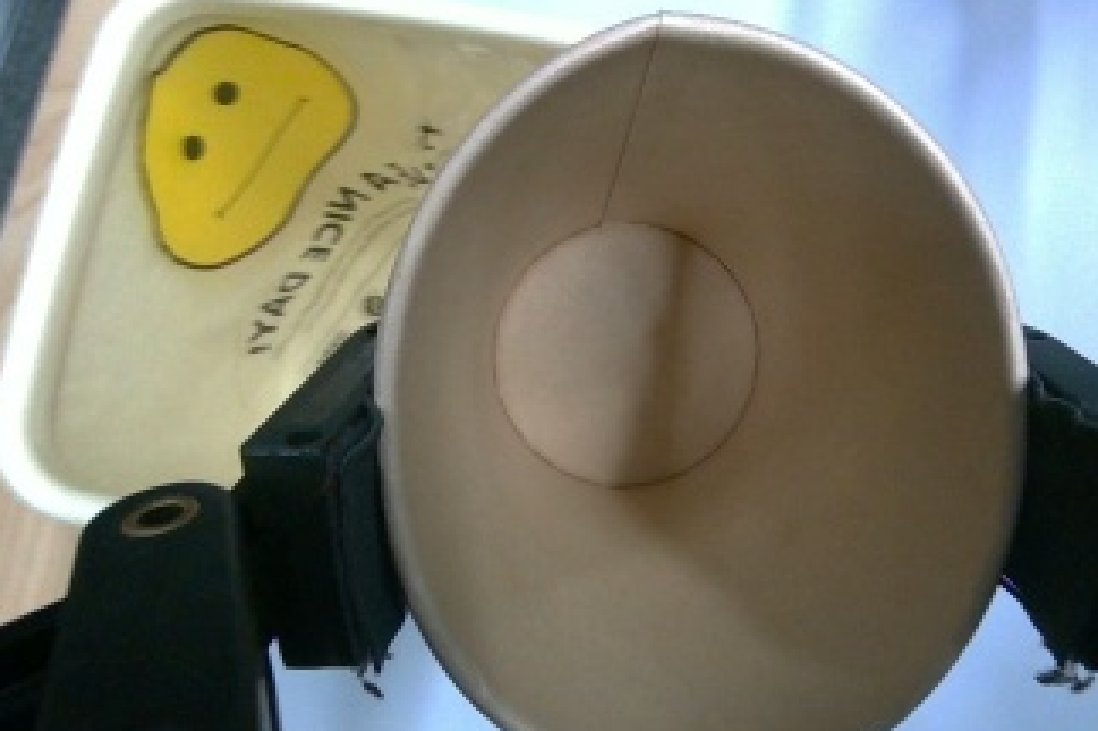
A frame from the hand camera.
To grasp the yellow neutral face sticker seen at 253,103, the gripper must open about 6 cm.
